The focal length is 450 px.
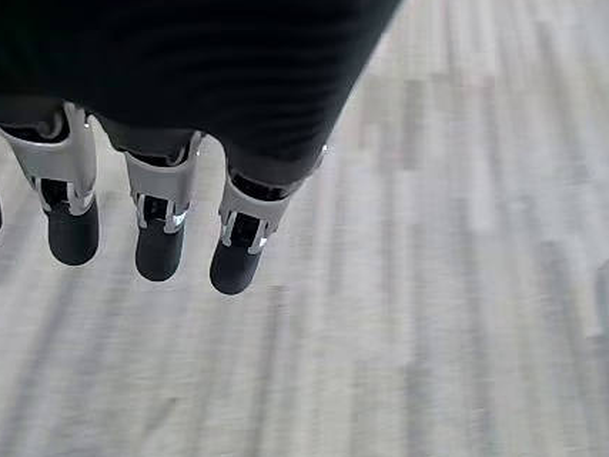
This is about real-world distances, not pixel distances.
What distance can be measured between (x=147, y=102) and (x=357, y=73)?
0.027 m

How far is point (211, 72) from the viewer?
5.1 centimetres

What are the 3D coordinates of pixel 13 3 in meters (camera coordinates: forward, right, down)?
(0.043, -0.028, -0.022)

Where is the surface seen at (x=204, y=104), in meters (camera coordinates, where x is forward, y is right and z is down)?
(0.057, -0.013, -0.016)

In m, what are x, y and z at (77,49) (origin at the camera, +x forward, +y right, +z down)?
(0.048, -0.025, -0.019)

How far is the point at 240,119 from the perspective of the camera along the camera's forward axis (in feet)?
0.197

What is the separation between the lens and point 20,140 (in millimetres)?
81

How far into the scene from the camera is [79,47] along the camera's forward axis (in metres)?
0.048

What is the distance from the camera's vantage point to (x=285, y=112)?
0.194 ft

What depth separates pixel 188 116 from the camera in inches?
2.37

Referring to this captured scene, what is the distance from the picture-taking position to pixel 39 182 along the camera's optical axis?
0.110 meters

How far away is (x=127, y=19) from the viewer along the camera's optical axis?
0.145 feet

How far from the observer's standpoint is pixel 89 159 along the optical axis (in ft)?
0.368
